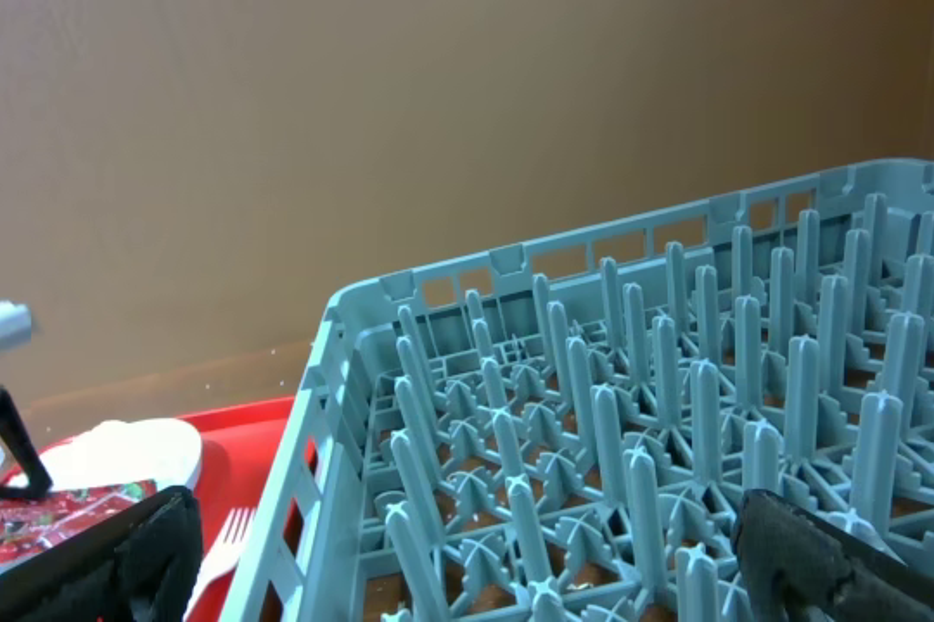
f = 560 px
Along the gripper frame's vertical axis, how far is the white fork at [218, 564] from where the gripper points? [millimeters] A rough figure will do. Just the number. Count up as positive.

-216

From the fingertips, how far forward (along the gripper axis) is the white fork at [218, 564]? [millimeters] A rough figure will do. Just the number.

175

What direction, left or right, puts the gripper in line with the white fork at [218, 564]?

left

